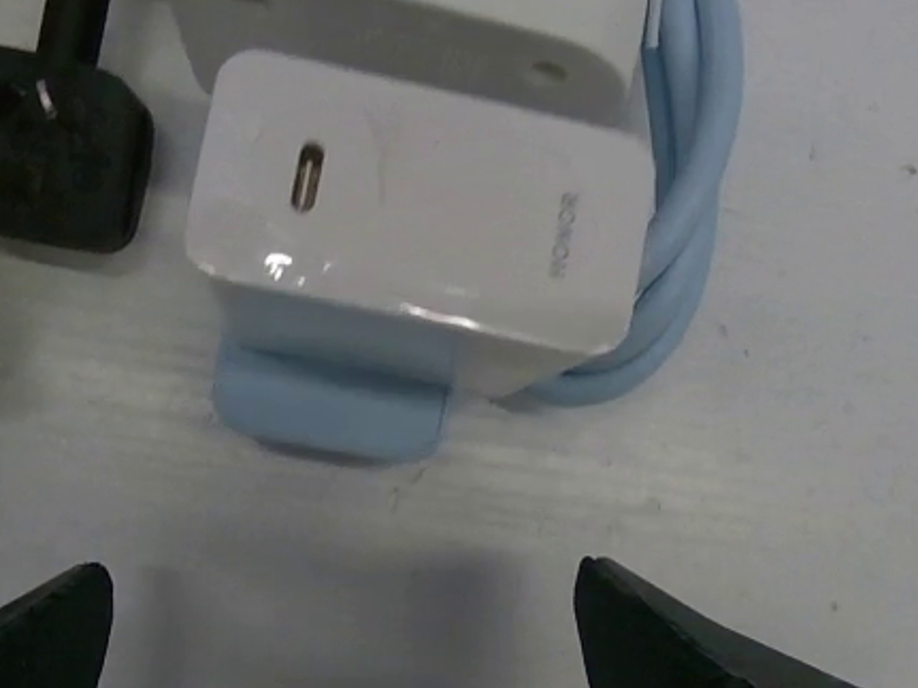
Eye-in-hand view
After turning this image a quarter turn counterclockwise, is the white charger plug at (x=410, y=222) below or above the black plug at (x=47, y=137)?
Answer:
above
Would pushing the black plug at (x=47, y=137) toward the gripper mean moving it rightward in the camera's view?
Answer:
yes
